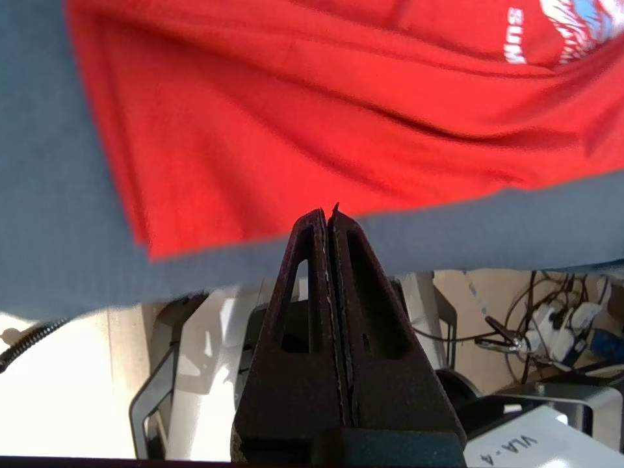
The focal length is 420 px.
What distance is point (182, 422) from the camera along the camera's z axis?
22.25 inches

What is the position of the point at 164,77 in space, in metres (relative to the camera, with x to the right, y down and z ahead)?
(-0.054, -0.057, 0.150)

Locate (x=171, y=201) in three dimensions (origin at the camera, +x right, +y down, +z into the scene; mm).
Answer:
(-57, -13, 165)

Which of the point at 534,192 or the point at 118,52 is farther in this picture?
the point at 534,192

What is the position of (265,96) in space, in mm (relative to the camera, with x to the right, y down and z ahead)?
(-20, -57, 176)

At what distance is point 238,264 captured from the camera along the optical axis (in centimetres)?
22.6

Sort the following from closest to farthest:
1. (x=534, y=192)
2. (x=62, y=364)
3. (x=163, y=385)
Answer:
(x=534, y=192), (x=163, y=385), (x=62, y=364)

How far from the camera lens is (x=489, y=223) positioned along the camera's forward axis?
0.967ft

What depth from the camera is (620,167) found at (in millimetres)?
326

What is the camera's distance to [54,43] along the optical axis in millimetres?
142

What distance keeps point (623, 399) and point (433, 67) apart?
1.519ft

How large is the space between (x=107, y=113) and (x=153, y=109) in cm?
1.6

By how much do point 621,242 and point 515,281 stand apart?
0.86 m

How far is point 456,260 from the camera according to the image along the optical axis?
31.7 cm

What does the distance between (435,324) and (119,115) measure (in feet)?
2.24

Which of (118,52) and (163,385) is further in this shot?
(163,385)

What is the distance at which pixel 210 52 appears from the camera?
0.16m

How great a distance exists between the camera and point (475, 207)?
0.28 m

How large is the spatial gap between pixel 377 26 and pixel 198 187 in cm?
11.4

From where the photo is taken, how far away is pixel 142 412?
553 millimetres

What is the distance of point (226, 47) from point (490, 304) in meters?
1.17

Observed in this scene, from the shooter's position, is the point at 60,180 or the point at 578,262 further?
the point at 578,262

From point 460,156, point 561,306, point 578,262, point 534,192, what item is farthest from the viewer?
point 561,306
